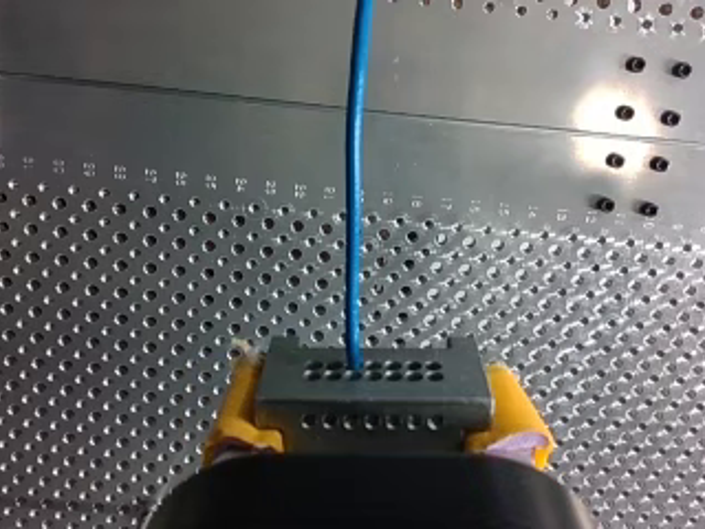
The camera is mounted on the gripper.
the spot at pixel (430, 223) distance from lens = 18.1 inches
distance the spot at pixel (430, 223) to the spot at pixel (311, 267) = 3.5 inches
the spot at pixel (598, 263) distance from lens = 18.2 inches
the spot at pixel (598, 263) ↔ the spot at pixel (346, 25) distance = 9.2 inches
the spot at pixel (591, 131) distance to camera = 17.2 inches
